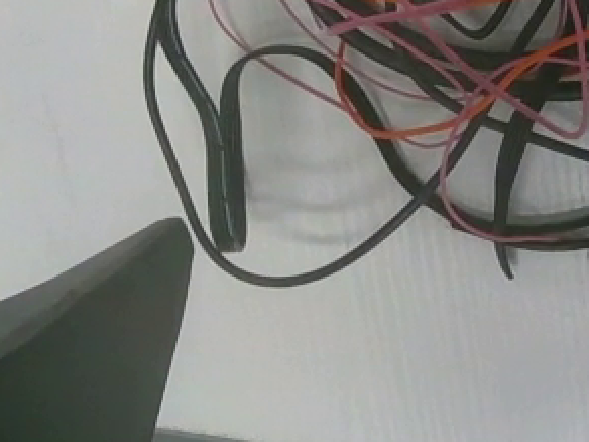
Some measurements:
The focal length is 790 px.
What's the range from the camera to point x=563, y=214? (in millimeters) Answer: 234 mm
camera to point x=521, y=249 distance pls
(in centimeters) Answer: 24.4 cm
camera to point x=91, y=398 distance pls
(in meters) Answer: 0.112 m
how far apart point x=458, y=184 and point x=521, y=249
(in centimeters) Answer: 2.8 cm
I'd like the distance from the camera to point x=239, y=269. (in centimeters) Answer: 29.7 cm
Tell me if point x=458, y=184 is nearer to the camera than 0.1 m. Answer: No
